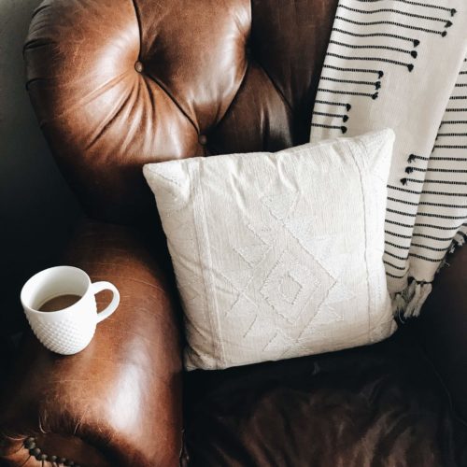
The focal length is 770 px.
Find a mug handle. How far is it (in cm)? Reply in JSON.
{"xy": [114, 300], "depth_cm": 114.1}
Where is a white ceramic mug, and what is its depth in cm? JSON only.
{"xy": [71, 318], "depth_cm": 105.5}
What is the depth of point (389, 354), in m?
1.364
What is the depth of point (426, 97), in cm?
129.8
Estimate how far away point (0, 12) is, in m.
1.373
